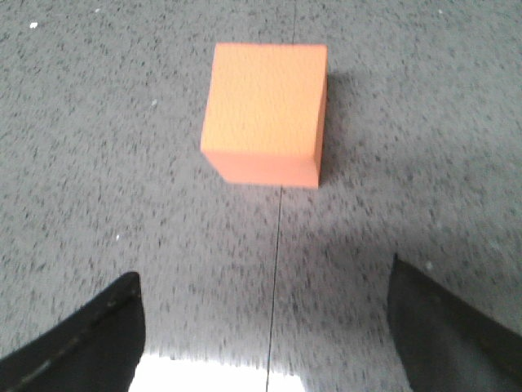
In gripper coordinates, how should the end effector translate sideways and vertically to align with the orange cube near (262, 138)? 0.2cm to the left, then 2.2cm up.
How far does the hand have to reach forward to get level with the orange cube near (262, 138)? Approx. 10.0cm.
